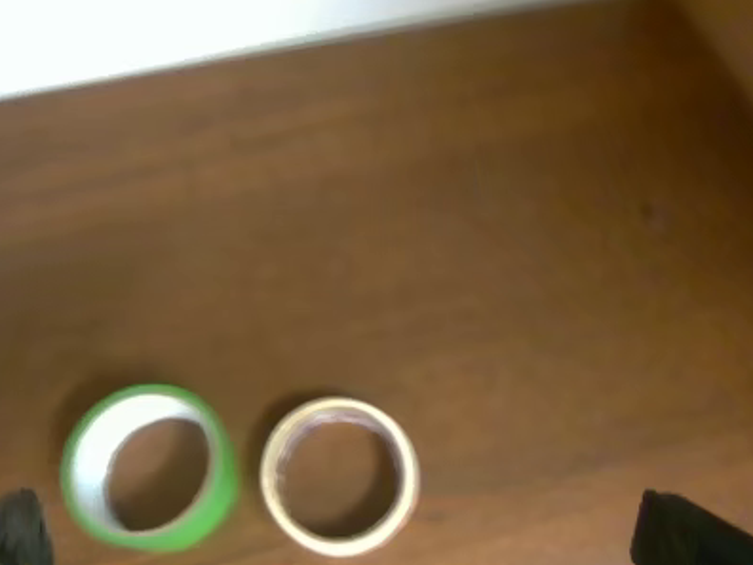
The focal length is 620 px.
### Give me the direct distance from the white tape roll at (x=333, y=409) to the green tape roll at (x=147, y=404).
Options: 7.1 inches | 4.5 inches
4.5 inches

### Jaw opening for the white tape roll at (x=333, y=409)?
Options: 7.7 inches | 16.1 inches | 3.7 inches | 1.8 inches
3.7 inches

